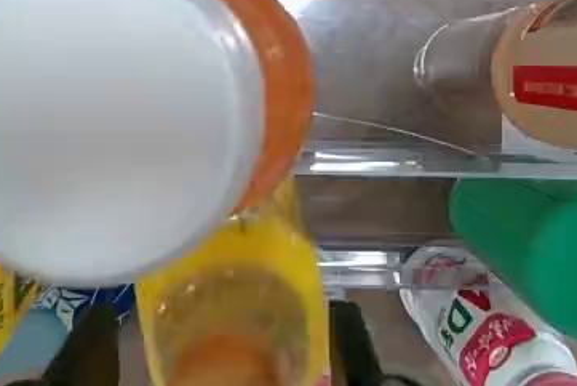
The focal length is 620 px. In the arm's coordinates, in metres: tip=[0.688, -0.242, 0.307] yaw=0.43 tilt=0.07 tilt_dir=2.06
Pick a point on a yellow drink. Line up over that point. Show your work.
Yellow drink: at (226, 322)
Going straight down, the gripper lands at: (227, 324)
Offset right in the picture ≈ 0.000 m
Offset up in the picture ≈ 0.005 m
Picture right, in the arm's axes = (cos(yaw), sin(yaw)) = (cos(0.43), sin(0.43)) = (0.909, 0.417)
Picture up, in the arm's axes = (-sin(yaw), cos(yaw)) = (-0.417, 0.909)
Move = offset right · picture right + offset up · picture up = 0.000 · (0.909, 0.417) + 0.005 · (-0.417, 0.909) = (-0.002, 0.005) m
Goal = tip + move = (0.688, -0.242) + (-0.002, 0.005) = (0.686, -0.237) m
Distance to move = √((-0.002)² + 0.005²) = 0.005 m
Lined up before the move (within 0.02 m)? 0.005 < 0.02, so yes
